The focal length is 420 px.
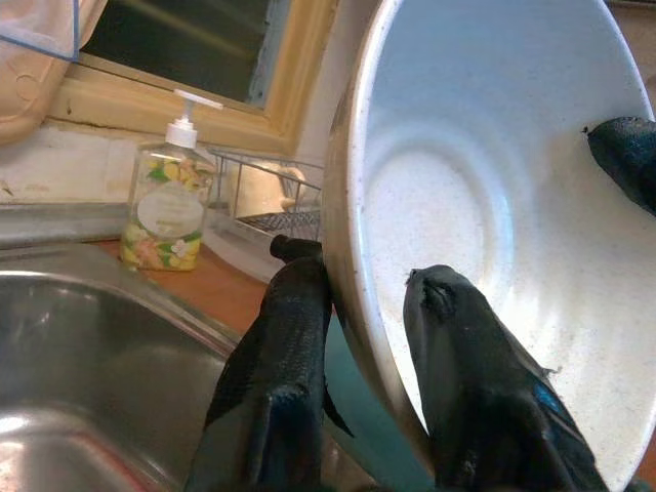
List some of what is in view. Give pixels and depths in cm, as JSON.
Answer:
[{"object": "soap bottle", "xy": [168, 211], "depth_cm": 41.4}]

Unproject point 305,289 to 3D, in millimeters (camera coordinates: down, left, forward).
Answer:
(8, 5, 79)

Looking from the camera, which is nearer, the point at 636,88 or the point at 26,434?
the point at 636,88

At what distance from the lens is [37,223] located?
1.321 feet

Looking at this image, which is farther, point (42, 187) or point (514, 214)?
point (42, 187)

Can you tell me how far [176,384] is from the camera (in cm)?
34.6

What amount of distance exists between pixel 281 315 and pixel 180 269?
1.315 ft

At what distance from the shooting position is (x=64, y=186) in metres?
0.440

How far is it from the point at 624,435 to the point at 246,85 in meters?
0.729

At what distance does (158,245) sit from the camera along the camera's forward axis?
420 mm

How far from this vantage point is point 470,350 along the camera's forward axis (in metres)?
0.069

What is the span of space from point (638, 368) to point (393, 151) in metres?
0.125

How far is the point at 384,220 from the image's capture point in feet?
0.462

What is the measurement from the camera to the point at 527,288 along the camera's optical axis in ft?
0.581

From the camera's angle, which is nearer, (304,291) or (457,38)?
(304,291)

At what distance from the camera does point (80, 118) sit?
0.436m

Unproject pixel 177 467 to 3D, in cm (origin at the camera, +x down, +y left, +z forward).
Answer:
(18.9, 13.2, 35.4)

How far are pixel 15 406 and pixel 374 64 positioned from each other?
442 mm
